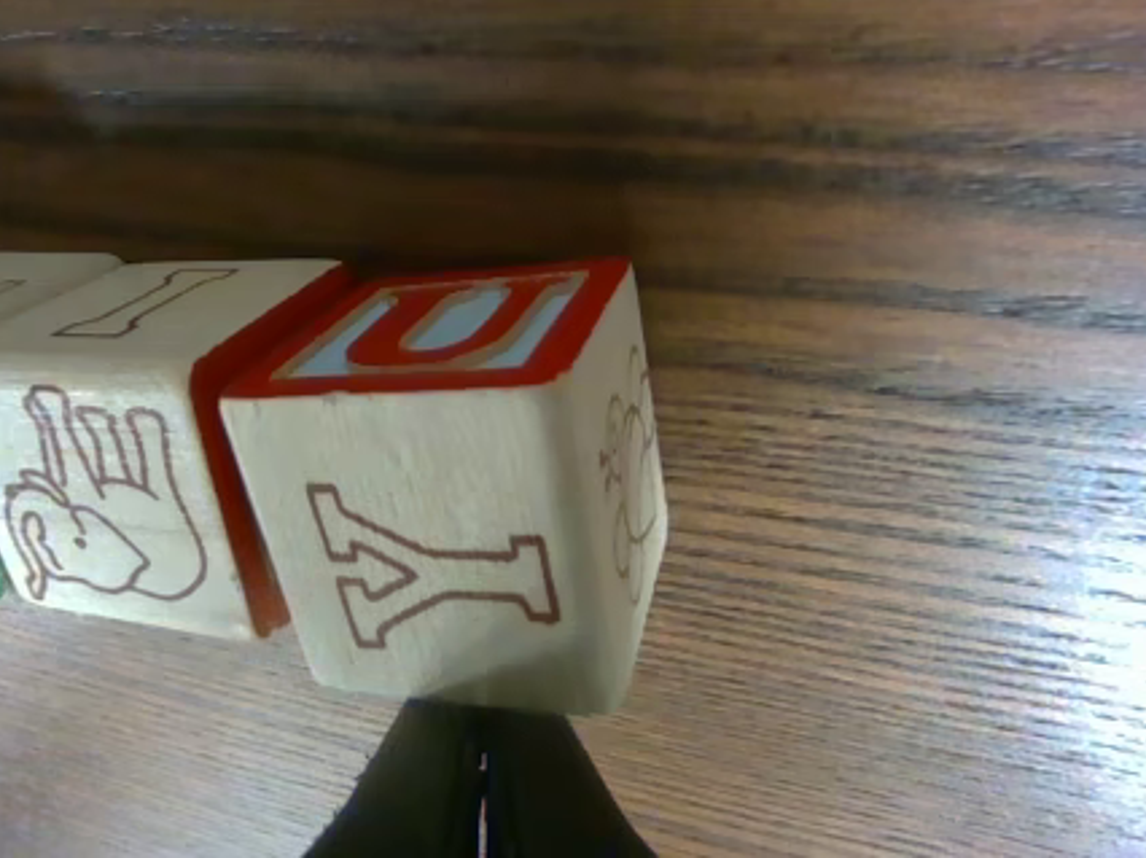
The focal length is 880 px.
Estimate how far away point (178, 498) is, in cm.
7.8
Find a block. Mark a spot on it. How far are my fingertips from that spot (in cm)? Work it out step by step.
Where the fingertips would meet: at (477, 691), depth: about 9.5 cm
Block: at (442, 423), depth: about 6.5 cm
Forward = object depth - fingertip depth = 6.5 - 9.5 = -3.0 cm
Right of the fingertips: about -0.3 cm
Down from the fingertips: about -3.1 cm
Distance = sqrt(forward^2 + right^2 + down^2) = sqrt((-3.0)^2 + (-0.3)^2 + (-3.1)^2) = 4.3 cm
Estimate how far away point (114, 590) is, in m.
0.09
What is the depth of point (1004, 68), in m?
0.07
